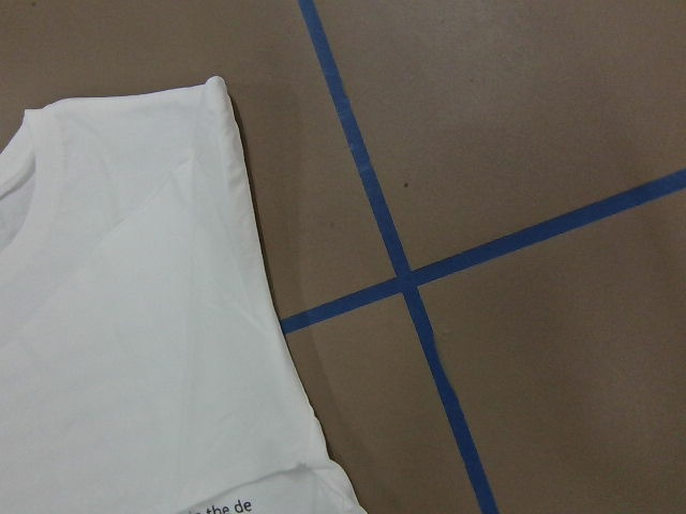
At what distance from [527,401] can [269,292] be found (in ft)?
0.565

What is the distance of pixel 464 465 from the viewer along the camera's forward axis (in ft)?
0.972

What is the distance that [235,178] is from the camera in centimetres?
33.3

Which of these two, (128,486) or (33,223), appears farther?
(33,223)

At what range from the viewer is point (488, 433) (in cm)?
29.3

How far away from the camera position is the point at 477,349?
0.297 m

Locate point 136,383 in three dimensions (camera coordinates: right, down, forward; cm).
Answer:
(-15.1, 9.4, 36.1)

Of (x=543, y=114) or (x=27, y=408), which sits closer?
(x=543, y=114)

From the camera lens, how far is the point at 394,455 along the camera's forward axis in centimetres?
30.8

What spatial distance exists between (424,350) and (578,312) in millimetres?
91

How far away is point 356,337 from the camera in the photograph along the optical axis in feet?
1.045

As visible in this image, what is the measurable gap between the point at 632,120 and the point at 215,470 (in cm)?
33.9

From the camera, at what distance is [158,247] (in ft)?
1.179

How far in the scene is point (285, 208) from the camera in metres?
0.336

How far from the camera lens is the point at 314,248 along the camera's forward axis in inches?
12.96

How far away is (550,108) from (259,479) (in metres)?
0.295

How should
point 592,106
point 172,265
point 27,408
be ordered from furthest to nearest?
point 27,408 → point 172,265 → point 592,106

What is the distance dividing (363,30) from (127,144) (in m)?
0.194

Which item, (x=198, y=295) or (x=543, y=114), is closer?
(x=543, y=114)

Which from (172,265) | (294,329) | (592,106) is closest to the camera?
(592,106)

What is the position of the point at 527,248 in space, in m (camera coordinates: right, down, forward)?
(0.108, -0.004, 0.291)

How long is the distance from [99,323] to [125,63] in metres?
0.200

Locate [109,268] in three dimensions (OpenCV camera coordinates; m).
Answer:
(-0.177, 0.010, 0.373)
